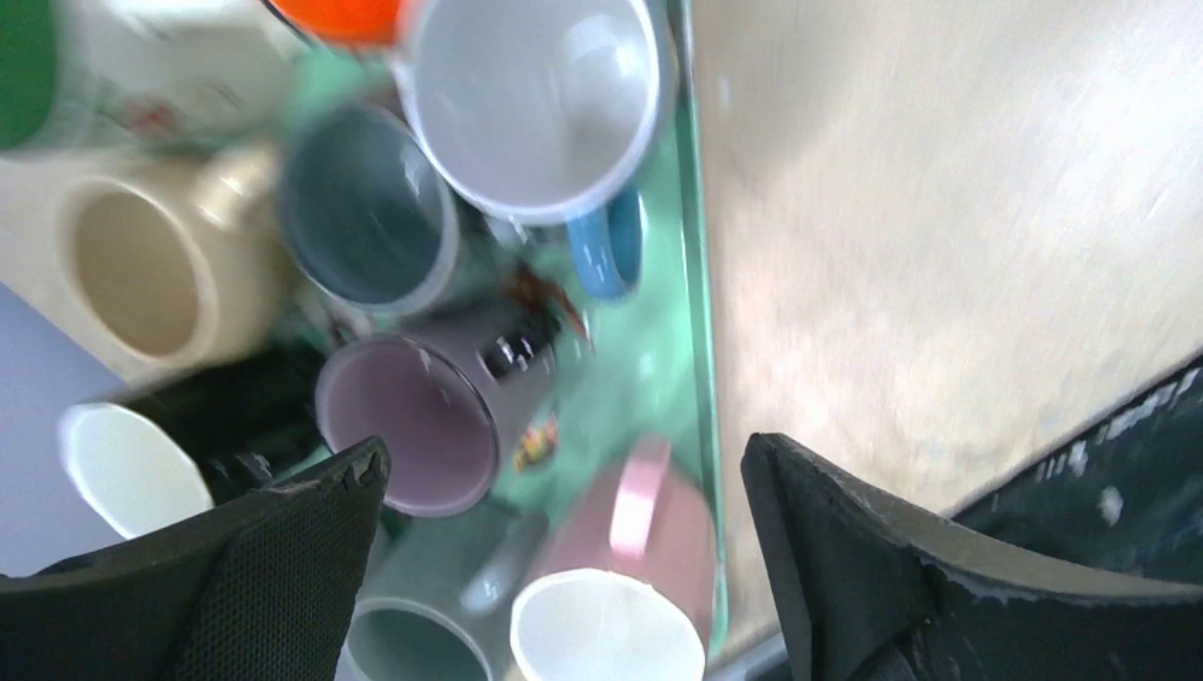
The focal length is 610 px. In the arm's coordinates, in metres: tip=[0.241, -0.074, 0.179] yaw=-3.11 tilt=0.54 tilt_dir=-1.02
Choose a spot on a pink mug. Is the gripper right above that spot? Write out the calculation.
Pink mug: pixel (616, 599)
Spot straight below the gripper: (688, 279)
Error right in the picture ≈ -0.005 m
Error up in the picture ≈ -0.102 m
Picture right, in the arm's axes = (cos(yaw), sin(yaw)) = (cos(-3.11), sin(-3.11)) = (-1.000, -0.032)
Picture up, in the arm's axes = (-sin(yaw), cos(yaw)) = (0.032, -1.000)
Move = error right × picture right + error up × picture up = -0.005 × (-1.000, -0.032) + (-0.102) × (0.032, -1.000) = (0.002, 0.102) m
Target = tip + move = (0.241, -0.074) + (0.002, 0.102) = (0.243, 0.028) m
Distance to move = √(0.002² + 0.102²) = 0.102 m
Lined up (within 0.02 m)? 0.102 ≥ 0.02, so no
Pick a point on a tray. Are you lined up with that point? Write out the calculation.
Tray: pixel (633, 386)
Spot straight below the gripper: (688, 279)
Error right in the picture ≈ -0.027 m
Error up in the picture ≈ -0.061 m
Picture right, in the arm's axes = (cos(yaw), sin(yaw)) = (cos(-3.11), sin(-3.11)) = (-1.000, -0.032)
Picture up, in the arm's axes = (-sin(yaw), cos(yaw)) = (0.032, -1.000)
Move = error right × picture right + error up × picture up = -0.027 × (-1.000, -0.032) + (-0.061) × (0.032, -1.000) = (0.025, 0.062) m
Target = tip + move = (0.241, -0.074) + (0.025, 0.062) = (0.266, -0.012) m
Distance to move = √(0.025² + 0.062²) = 0.067 m
Lined up (within 0.02 m)? 0.067 ≥ 0.02, so no
